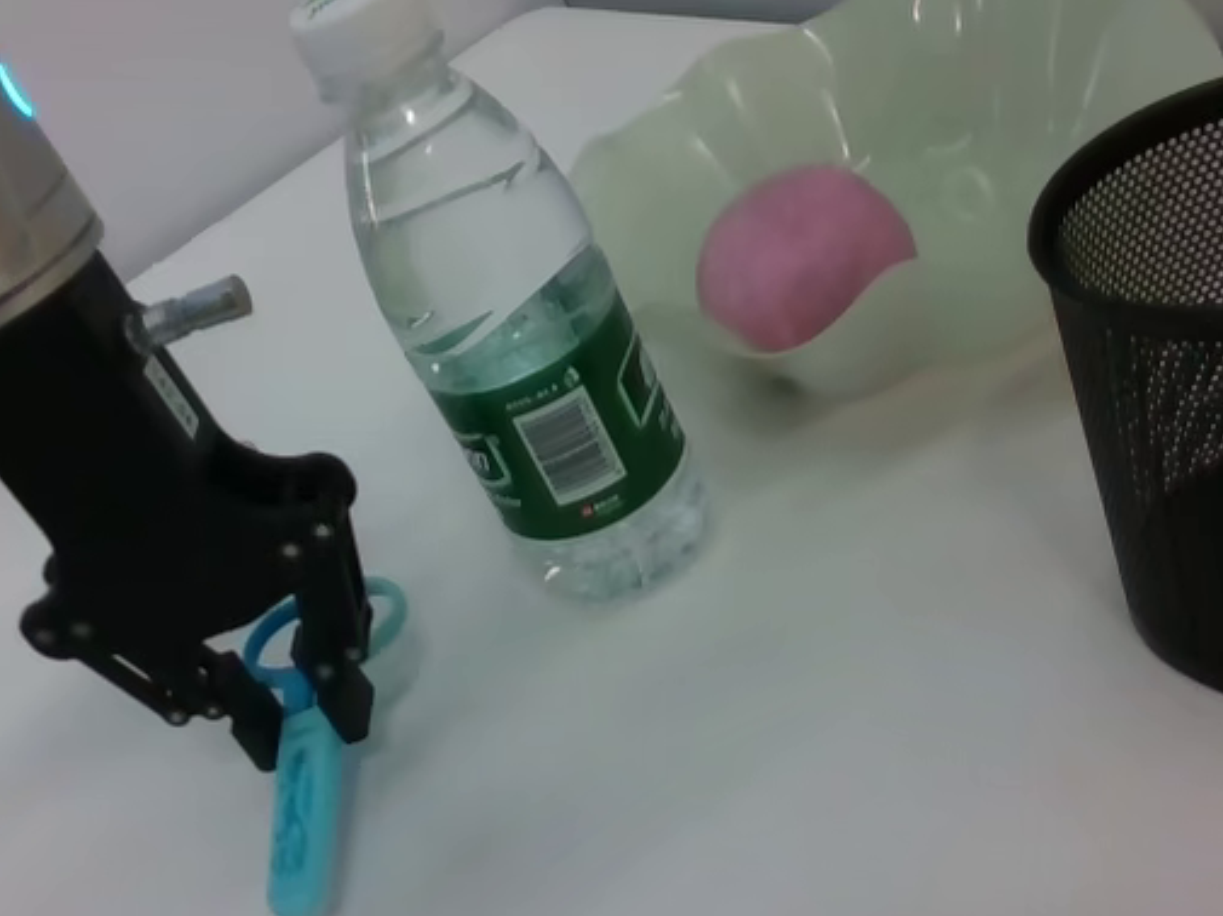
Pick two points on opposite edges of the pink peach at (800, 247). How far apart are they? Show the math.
Real size ≈ 5.9 cm
Edge pixels: (716, 319), (872, 188)
Apparent size = √((872 − 716)² + (319 − 188)²) = 204 px
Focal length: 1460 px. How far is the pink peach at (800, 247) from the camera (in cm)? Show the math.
Depth = focal length × real size / apparent size = 1460 × 5.9 / 204 = 42.2 cm
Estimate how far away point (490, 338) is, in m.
0.37
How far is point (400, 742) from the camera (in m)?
0.42
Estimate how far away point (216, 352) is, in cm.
69.0
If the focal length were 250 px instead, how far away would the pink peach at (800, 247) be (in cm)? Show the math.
Depth = focal length × real size / apparent size = 250 × 5.9 / 204 = 7.2 cm
